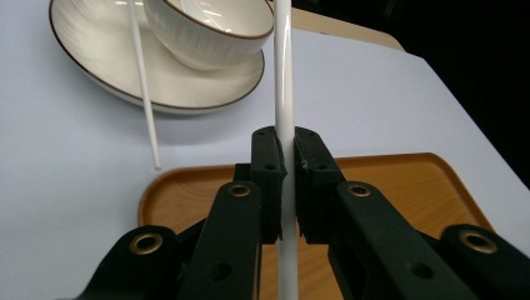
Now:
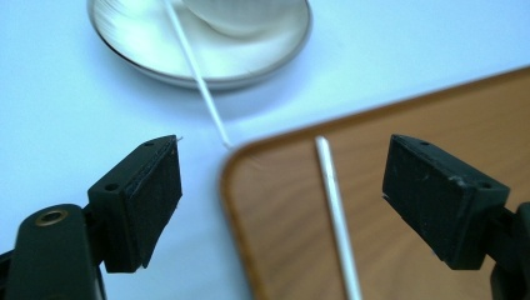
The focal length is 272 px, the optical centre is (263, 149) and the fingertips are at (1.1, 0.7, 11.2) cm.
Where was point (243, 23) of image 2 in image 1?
[201, 58]
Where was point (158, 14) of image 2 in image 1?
[122, 26]
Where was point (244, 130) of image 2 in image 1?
[179, 158]
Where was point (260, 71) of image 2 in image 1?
[206, 106]
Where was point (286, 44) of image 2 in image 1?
[237, 87]
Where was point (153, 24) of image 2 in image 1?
[115, 35]
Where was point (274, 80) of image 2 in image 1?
[218, 116]
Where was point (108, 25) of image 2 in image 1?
[66, 24]
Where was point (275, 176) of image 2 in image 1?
[198, 206]
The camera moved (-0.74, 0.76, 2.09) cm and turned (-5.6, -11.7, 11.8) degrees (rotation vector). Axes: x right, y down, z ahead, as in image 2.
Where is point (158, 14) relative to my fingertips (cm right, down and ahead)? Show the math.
Same point in image 1: (122, 26)
Lens distortion: small, but the parallax is too slight for a reliable depth
Depth ~ 24.4 cm
Right of the camera ~ -9.6 cm
Down from the camera ~ -12.3 cm
From the fingertips = (right, down, depth) - fingertips = (-9.6, -12.3, 24.4) - (1.1, 0.7, 11.2) = (-10.7, -13.0, 13.2) cm
Would closing now pinch that exact spot? no
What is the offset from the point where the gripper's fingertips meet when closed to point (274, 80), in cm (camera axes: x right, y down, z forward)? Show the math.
Same point in image 1: (218, 116)
Lens distortion: small
Without the rotation = (218, 116) rotated by (5.6, 11.7, -11.8) degrees = (265, 94)
Parallax in y = 94 - 80 = 14 px
Pixels from centre = 94 - 149 = -55 px
Depth = (focal length * move down - pixels from centre * move ahead) / parallax = (272 * 0.76 - (-55) * 2.09) / 14 = (206.72 - (-114.95)) / 14 = 321.67 / 14 = 23.0 cm
Right of the camera = (x - centre x) * depth / focal length = (274 - 263) * 23.0 / 272 = 0.9 cm
Down from the camera = (y - centre y) * depth / focal length = (80 - 149) * 23.0 / 272 = -5.8 cm
From the fingertips = (right, down, depth) - fingertips = (0.9, -5.8, 23.0) - (1.1, 0.7, 11.2) = (-0.2, -6.5, 11.8) cm
Would closing now pinch that exact spot? no
